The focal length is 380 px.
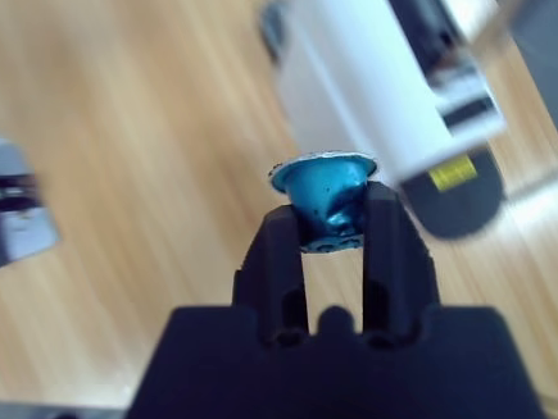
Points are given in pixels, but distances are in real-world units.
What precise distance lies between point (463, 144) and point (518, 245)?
0.342m

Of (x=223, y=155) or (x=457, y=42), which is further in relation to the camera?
(x=223, y=155)

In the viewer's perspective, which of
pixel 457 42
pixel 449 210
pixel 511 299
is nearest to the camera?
pixel 457 42

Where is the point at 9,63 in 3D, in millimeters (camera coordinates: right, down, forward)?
(-271, -148, 426)

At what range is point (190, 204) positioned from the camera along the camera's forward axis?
43.7 cm

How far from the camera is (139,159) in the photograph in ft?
1.426

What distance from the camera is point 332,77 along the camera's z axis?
0.335 m

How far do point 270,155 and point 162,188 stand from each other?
0.126 metres

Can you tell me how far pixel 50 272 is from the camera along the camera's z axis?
0.399 metres

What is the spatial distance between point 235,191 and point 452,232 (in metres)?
0.245

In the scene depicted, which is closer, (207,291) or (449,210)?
(449,210)

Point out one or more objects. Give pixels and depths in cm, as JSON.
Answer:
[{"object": "blue capsule", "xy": [322, 191], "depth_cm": 11.1}]

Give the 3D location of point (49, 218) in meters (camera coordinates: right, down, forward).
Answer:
(-0.219, 0.009, 0.400)

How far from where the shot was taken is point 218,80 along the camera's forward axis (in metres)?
0.469

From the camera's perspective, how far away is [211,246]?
1.420ft

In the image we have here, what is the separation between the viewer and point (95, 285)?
1.328ft

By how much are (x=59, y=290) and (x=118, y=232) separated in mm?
75

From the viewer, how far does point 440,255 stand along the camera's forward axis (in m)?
0.486
